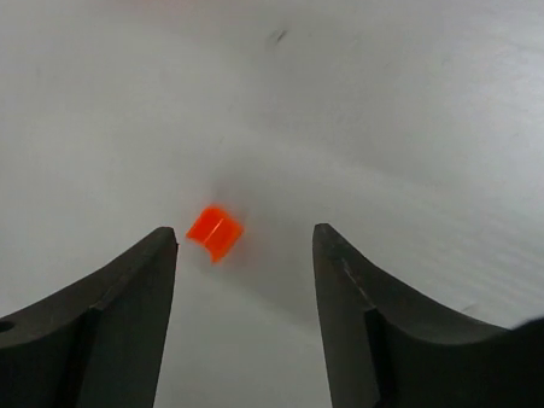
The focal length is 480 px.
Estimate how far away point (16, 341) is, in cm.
6.3
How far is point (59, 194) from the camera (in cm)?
21.5
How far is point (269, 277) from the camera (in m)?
0.18
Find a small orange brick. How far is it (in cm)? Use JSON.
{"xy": [215, 233], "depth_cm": 18.6}
